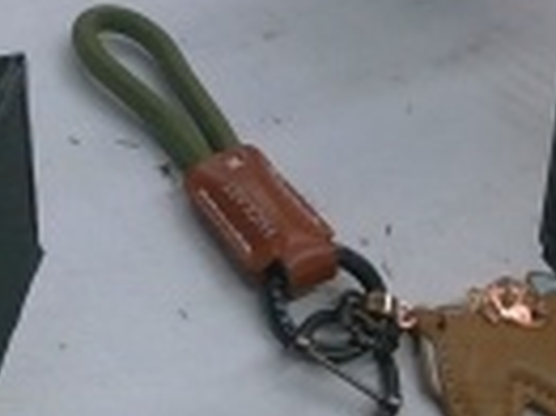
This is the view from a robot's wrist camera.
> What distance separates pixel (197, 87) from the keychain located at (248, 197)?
1.8 in
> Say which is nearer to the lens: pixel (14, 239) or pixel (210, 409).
Pixel (14, 239)
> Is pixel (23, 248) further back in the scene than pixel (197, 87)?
No
